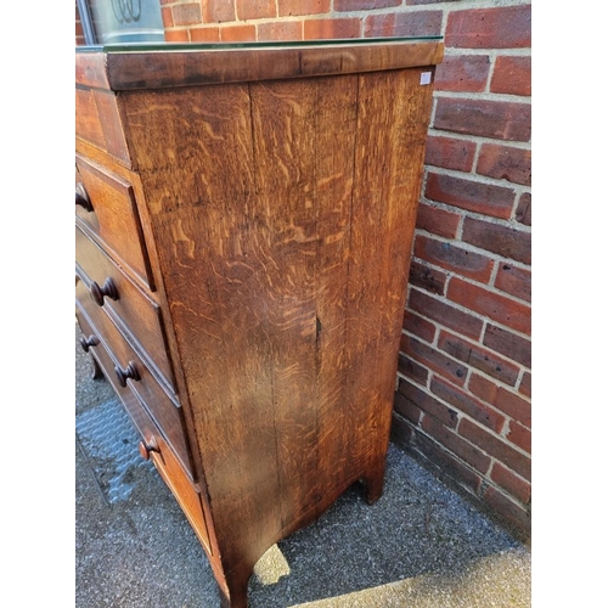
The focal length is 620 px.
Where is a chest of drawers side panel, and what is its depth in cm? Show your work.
Position in the image: (283, 280)
Edges: (251, 564), (287, 83)
Size in pixels = sqrt((287 - 251)**2 + (564 - 83)**2) = 482 px
Actual size ~ 79.7 cm
Depth = focal length * actual size / size in pixels = 620 * 79.7 / 482 = 102.5 cm
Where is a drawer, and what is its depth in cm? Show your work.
Position in the image: (152, 438)
Edges: (77, 309), (210, 552)
Size in pixels = sqrt((210 - 77)**2 + (552 - 309)**2) = 277 px
Actual size ~ 57.7 cm
Depth = focal length * actual size / size in pixels = 620 * 57.7 / 277 = 129.1 cm
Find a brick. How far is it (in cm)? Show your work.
Position in the image: (484, 118)
Edges: (435, 112), (530, 123)
Size in pixels = sqrt((530 - 435)**2 + (123 - 112)**2) = 96 px
Actual size ~ 18.3 cm
Depth = focal length * actual size / size in pixels = 620 * 18.3 / 96 = 118.2 cm
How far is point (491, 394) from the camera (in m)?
1.413
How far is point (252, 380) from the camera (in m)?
1.058
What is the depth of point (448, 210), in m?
1.323
